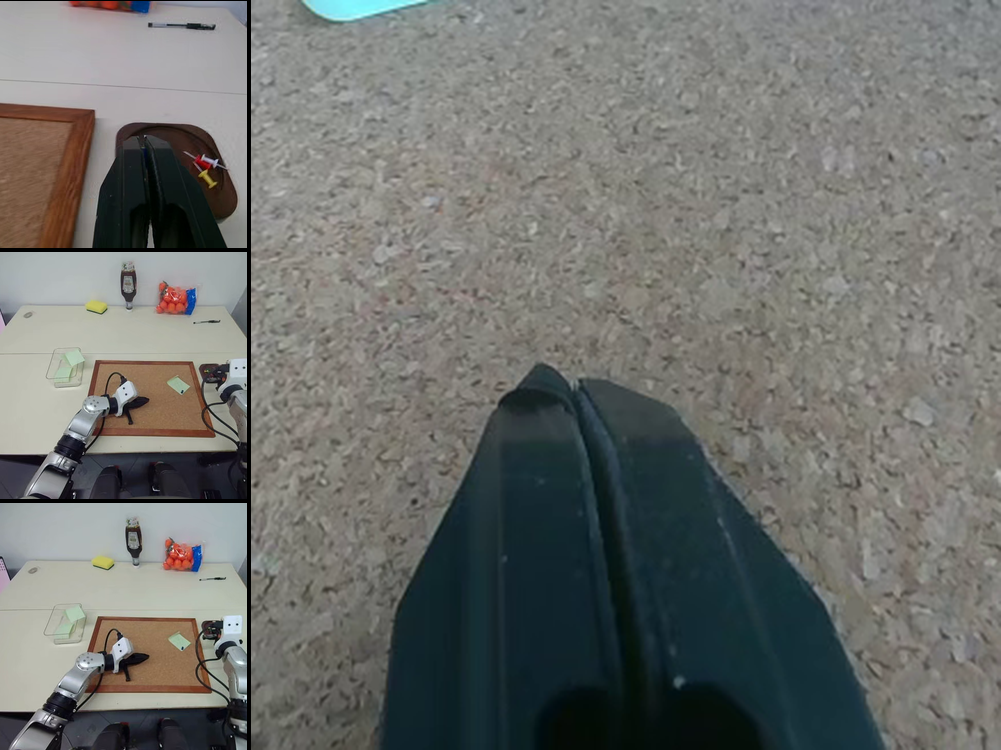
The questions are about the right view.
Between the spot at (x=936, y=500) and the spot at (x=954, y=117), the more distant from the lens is the spot at (x=954, y=117).
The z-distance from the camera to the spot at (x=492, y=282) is 12.2 centimetres.
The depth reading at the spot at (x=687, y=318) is 12.1 centimetres.
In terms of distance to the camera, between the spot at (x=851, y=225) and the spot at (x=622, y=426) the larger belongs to the spot at (x=851, y=225).
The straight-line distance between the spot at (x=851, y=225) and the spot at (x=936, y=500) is 4.4 centimetres.
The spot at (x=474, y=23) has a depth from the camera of 16.2 centimetres.
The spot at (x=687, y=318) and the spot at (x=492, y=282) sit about 2.7 centimetres from each other.
